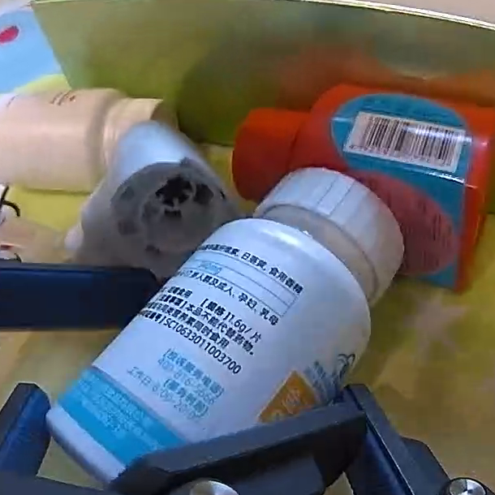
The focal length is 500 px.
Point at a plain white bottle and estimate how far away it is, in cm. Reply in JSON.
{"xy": [53, 142], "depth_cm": 19.2}
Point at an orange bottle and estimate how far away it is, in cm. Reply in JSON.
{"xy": [423, 152], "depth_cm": 11.7}
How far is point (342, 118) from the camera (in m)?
0.132
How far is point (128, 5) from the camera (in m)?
0.169
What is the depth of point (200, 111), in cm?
19.9
